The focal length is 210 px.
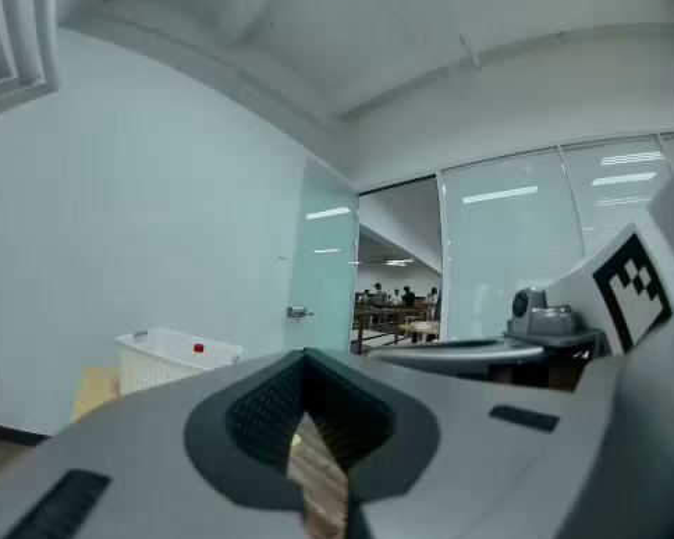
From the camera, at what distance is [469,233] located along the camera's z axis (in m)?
1.685

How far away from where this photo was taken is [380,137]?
90.15 inches

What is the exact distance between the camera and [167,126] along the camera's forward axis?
84.6 cm

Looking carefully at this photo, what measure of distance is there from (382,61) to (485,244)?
7.107ft

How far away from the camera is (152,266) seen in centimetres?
88.1

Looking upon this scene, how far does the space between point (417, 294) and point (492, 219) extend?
3.659 metres

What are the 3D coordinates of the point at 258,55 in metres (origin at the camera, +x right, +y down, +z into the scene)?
(-0.710, -2.147, 1.378)

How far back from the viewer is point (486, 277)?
5.211 feet

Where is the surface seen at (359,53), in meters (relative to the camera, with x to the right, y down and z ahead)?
(0.344, -2.275, 1.596)

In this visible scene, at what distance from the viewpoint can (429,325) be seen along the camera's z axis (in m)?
3.366

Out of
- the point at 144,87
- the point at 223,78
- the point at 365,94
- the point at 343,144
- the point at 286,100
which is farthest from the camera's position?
the point at 343,144

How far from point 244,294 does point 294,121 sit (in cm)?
189.2

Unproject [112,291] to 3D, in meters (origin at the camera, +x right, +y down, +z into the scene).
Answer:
(-1.118, 0.151, 0.711)

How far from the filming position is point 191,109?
0.943m

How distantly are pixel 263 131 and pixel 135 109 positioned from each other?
969 mm

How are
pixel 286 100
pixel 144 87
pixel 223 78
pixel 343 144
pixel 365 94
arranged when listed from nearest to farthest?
pixel 144 87, pixel 223 78, pixel 286 100, pixel 365 94, pixel 343 144

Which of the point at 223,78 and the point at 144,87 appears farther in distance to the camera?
the point at 223,78

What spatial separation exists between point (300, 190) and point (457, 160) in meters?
1.521

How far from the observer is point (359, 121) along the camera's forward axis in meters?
2.483

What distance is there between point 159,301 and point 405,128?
9.199ft

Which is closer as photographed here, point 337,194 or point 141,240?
point 141,240

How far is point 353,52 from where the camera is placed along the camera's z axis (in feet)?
5.170
